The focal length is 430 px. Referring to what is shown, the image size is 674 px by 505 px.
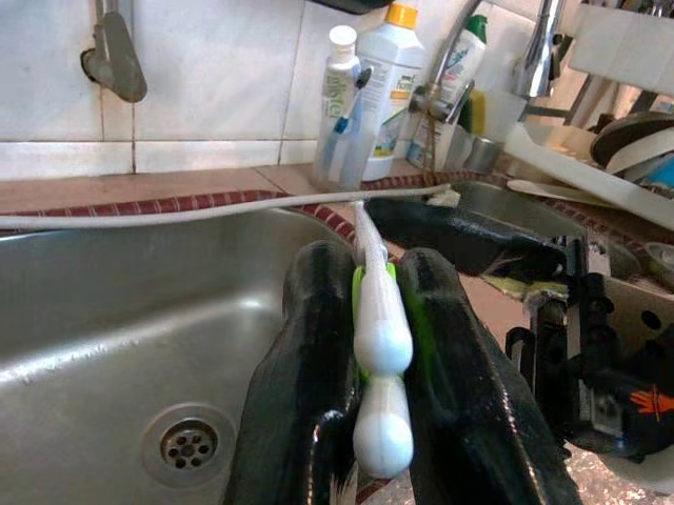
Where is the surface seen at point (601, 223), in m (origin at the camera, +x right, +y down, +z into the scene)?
(0.464, -0.046, 0.731)

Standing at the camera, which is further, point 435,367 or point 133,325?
point 133,325

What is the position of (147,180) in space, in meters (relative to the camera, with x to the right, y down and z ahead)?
(-0.211, -0.077, 0.467)

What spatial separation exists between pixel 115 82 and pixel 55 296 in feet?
0.66

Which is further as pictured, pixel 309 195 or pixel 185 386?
pixel 309 195

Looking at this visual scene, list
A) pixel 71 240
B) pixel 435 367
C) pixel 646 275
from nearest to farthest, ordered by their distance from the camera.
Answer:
1. pixel 435 367
2. pixel 71 240
3. pixel 646 275

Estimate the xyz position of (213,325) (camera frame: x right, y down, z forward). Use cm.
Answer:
(-15.2, 9.3, 51.6)

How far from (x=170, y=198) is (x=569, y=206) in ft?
2.25

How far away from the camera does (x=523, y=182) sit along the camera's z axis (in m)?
0.81

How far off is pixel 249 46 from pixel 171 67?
3.78 inches

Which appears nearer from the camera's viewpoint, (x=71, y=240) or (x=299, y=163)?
(x=71, y=240)

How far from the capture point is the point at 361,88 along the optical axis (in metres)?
0.47

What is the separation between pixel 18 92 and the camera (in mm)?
370

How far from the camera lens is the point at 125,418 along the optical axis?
399 millimetres

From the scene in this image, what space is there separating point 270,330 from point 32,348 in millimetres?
246

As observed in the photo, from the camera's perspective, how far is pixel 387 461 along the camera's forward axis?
5.6 centimetres

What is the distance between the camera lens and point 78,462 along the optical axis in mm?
358

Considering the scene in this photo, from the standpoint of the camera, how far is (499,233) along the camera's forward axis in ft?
0.51

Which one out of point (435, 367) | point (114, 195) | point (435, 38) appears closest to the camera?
point (435, 367)

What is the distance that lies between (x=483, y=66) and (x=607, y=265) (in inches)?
28.63

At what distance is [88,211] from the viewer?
388 mm

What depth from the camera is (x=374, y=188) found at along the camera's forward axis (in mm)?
618

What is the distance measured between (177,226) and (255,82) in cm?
20.8
